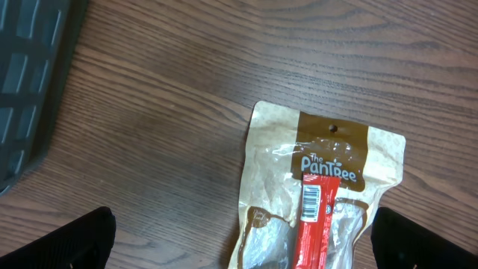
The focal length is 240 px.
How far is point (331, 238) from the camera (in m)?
0.226
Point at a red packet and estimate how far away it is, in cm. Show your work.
Pixel: (319, 185)
Opposite edges: (300, 221), (330, 224)
Span in the image = sqrt((330 - 300)**2 + (224 - 221)**2) = 30 px
Physical span ~ 2.7 cm
Depth = focal length * physical span / span in the image = 240 * 2.7 / 30 = 21.6 cm
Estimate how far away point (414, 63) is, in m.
0.231
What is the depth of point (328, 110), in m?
0.235
